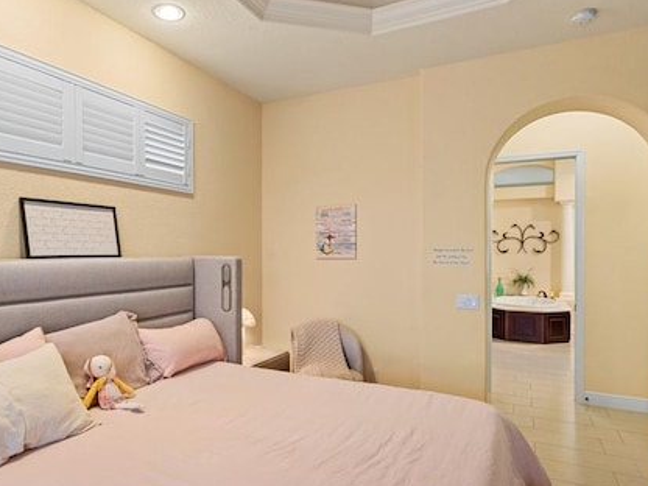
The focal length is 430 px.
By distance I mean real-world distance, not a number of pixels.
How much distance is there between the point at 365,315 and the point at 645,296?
2.49m

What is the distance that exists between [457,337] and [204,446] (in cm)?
234

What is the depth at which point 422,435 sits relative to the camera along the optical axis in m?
1.75

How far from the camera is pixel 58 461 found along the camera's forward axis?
131 cm

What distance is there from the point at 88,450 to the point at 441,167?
9.70ft

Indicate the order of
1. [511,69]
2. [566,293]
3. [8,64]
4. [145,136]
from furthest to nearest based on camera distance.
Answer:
[566,293] → [511,69] → [145,136] → [8,64]

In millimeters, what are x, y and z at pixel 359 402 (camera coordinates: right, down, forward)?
(152, 774, 2089)

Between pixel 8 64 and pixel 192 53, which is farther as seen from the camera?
pixel 192 53

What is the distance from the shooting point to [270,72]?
11.2 feet

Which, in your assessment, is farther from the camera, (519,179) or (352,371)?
(519,179)

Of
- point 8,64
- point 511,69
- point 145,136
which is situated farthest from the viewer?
point 511,69

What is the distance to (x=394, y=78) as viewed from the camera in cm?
366

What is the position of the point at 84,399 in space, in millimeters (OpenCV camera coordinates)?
(-1097, 716, 1789)

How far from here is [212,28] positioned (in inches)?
105

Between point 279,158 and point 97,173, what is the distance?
1.97 m

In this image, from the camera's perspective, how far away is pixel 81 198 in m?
2.29

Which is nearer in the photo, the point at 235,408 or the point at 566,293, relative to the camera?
the point at 235,408

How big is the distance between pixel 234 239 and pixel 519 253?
20.2 ft

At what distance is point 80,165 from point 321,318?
2392 millimetres

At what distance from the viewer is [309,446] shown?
158 centimetres

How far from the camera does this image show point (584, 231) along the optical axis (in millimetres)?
4422

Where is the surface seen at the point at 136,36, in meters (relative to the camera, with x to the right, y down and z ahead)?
(-1.24, -1.35, 2.65)

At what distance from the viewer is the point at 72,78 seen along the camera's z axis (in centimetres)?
220
